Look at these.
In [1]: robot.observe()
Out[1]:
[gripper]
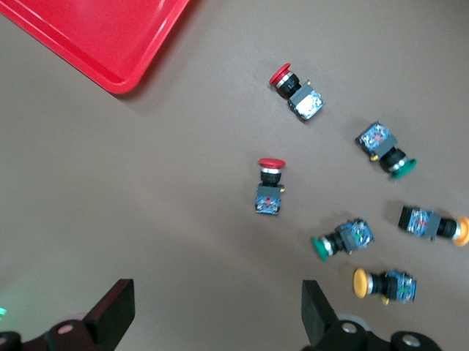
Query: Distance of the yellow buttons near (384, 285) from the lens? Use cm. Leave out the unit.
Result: 39.5
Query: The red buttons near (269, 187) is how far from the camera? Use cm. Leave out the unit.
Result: 40.0
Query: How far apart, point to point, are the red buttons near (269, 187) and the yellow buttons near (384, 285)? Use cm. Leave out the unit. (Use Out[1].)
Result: 21.1
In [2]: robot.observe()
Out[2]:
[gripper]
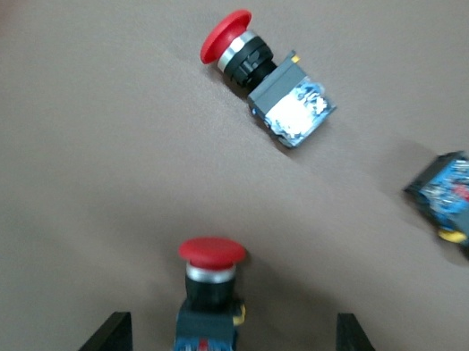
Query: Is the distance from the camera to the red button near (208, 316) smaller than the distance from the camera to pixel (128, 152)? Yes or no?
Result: Yes.
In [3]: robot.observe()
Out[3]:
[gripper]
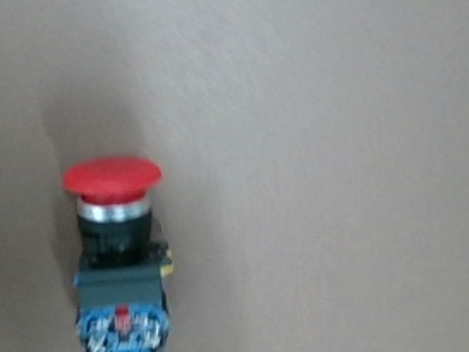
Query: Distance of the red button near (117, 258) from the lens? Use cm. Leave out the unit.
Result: 25.4
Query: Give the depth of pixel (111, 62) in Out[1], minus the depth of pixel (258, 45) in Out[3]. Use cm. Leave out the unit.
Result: 16.2
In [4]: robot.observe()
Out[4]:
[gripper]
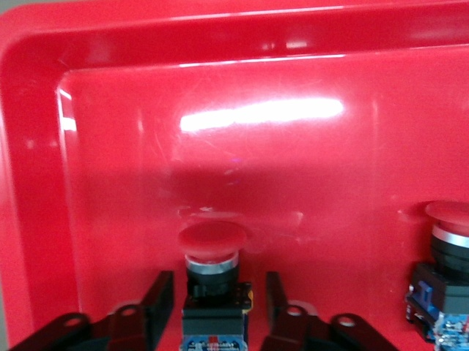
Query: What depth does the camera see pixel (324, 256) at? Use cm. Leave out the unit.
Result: 17.2
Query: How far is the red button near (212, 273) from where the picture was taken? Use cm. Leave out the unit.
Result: 14.5
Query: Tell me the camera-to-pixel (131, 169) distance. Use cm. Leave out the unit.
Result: 16.9
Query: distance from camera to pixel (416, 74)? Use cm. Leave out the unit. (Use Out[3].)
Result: 28.7
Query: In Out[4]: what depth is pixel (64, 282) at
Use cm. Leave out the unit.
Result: 17.0
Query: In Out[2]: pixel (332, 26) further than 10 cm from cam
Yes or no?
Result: Yes.
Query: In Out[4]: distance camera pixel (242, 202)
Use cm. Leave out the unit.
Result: 17.0
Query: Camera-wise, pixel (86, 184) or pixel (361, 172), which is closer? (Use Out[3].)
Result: pixel (86, 184)
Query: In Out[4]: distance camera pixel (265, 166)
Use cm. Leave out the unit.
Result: 16.7
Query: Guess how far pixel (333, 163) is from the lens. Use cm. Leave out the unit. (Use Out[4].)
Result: 16.6
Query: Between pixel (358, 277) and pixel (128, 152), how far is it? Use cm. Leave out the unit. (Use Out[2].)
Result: 16.6
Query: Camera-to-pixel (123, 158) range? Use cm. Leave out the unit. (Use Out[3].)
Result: 26.8
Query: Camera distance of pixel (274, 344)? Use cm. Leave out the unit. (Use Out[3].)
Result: 29.9
